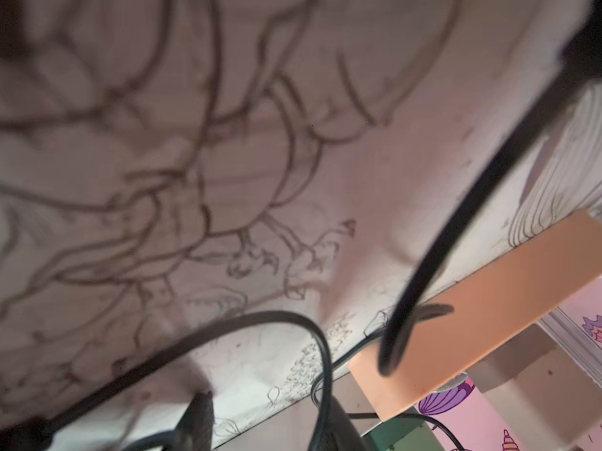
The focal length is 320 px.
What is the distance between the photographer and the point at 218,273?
5.2 cm

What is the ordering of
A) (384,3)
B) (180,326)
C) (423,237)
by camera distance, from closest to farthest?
(384,3) < (180,326) < (423,237)

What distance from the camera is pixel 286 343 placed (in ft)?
0.318

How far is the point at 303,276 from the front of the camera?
7.0 cm

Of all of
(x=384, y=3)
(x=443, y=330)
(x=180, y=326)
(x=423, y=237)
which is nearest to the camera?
(x=384, y=3)

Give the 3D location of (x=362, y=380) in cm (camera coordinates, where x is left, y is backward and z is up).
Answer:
(-3.1, -17.0, -7.6)

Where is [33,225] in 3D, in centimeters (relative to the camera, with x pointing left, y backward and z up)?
(2.7, -2.9, 0.0)

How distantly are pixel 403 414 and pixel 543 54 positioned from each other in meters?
0.220

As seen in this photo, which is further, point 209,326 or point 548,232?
point 548,232

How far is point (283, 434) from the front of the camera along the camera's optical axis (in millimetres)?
174

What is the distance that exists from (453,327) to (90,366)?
0.153 metres

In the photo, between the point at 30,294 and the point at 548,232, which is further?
the point at 548,232

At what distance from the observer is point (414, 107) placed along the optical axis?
0.050 metres

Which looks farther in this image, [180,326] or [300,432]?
[300,432]

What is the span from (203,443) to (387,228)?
0.247 feet

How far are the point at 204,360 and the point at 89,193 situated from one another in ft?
0.183

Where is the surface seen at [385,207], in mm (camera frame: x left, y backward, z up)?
(-17, -68, 3)

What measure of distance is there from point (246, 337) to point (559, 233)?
19.2 centimetres

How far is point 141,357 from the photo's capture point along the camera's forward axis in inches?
2.27

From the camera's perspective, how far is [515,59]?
0.182 ft

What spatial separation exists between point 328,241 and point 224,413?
91mm

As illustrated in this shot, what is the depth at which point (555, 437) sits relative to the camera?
0.159m

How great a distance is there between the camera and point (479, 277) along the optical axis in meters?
0.174
